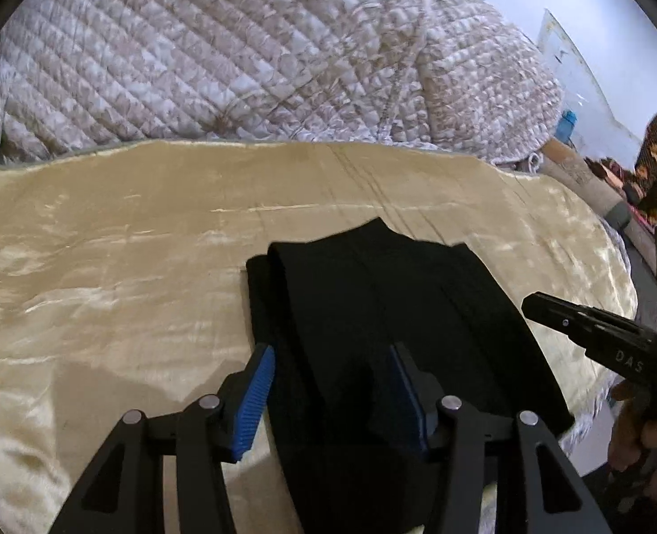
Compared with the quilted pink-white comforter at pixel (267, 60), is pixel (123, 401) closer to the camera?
yep

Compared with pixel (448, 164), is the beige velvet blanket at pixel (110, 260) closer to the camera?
yep

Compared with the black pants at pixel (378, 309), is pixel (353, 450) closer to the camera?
yep

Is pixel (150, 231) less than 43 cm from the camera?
yep

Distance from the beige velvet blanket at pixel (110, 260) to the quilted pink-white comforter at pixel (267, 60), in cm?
About 34.6 cm, straight-line.

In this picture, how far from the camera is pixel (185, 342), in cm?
The depth is 14.4 cm.

